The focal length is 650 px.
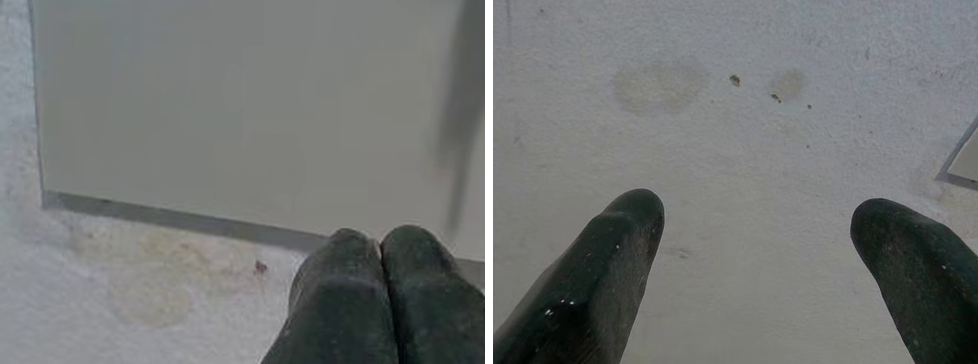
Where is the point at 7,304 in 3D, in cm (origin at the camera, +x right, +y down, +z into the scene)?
(-10.2, 5.3, 29.0)

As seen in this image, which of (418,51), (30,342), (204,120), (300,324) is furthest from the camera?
(30,342)

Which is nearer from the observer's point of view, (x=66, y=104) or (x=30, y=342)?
(x=66, y=104)

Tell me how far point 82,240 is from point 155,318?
43 millimetres

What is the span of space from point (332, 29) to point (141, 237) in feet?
0.359

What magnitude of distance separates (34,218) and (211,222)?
3.05 inches

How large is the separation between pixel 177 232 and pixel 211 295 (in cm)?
2.8

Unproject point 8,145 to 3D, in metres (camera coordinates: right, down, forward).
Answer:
(-0.090, -0.014, 0.263)

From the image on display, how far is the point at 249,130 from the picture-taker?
223 millimetres

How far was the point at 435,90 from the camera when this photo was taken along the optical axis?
19.5 cm

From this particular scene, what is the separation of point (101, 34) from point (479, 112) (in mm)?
131

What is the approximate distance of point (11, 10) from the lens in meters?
0.244

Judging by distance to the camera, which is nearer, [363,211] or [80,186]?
[363,211]

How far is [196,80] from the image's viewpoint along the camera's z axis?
0.225 meters

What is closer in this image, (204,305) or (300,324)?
(300,324)

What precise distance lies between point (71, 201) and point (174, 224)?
4.4 cm

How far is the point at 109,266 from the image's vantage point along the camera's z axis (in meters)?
0.264

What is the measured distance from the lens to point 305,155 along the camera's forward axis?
0.218m

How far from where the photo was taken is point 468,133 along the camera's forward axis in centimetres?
19.5

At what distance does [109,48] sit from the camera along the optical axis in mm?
233

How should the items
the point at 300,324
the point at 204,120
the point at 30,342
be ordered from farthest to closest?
1. the point at 30,342
2. the point at 204,120
3. the point at 300,324

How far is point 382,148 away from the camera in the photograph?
20.7 centimetres

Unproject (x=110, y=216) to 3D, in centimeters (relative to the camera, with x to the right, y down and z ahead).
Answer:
(-5.0, 1.4, 25.6)
